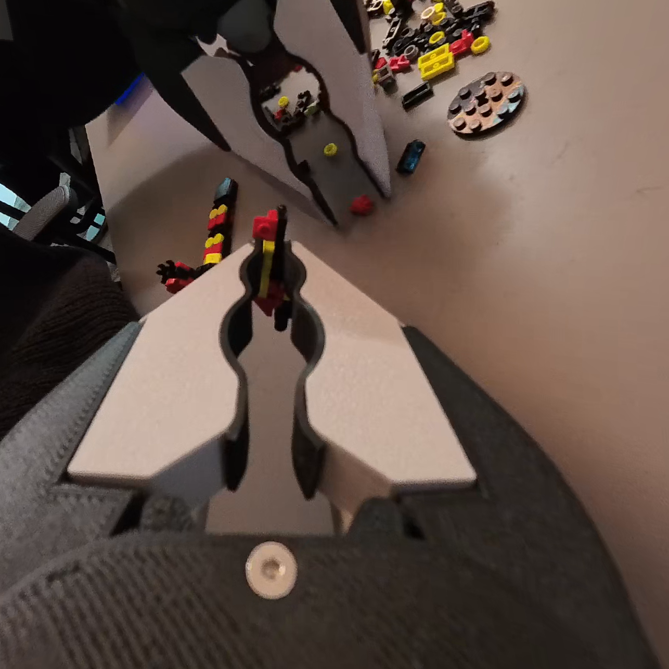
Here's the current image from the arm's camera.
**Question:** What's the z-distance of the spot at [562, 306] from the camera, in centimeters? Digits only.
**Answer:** 15.2

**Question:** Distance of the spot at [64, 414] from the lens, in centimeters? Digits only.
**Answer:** 6.9

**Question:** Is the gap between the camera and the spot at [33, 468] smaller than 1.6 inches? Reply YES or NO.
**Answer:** NO.

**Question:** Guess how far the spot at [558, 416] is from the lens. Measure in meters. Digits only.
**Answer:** 0.144

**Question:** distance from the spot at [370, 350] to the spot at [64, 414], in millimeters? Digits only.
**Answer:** 59

